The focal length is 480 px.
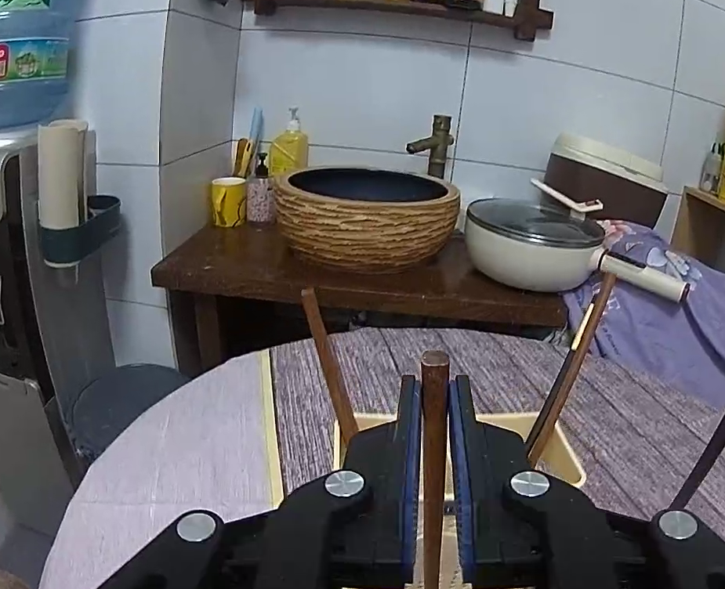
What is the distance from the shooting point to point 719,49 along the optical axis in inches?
38.76

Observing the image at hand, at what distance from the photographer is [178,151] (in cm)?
93.7

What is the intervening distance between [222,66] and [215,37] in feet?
0.315

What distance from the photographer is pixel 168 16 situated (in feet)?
2.456

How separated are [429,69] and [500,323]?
0.682 metres

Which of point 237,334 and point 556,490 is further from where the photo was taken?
point 237,334

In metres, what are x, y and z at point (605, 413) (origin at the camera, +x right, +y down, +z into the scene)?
(0.303, 0.157, 0.544)

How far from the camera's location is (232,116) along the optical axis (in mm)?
1190

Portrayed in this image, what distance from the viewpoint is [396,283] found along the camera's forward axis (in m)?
0.889

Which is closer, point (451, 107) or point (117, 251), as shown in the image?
point (117, 251)

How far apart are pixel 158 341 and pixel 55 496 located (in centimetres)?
46.4

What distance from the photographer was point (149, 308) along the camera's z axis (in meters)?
0.996

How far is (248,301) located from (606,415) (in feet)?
2.504

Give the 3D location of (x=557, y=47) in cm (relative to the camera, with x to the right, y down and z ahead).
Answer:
(49.1, -64.4, 106.1)

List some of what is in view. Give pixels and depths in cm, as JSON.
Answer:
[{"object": "dark wood stand", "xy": [353, 280], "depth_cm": 89.6}]

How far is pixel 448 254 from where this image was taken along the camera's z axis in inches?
41.48

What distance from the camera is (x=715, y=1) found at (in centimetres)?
92.3

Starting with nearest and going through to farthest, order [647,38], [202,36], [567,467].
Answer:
[567,467] → [202,36] → [647,38]
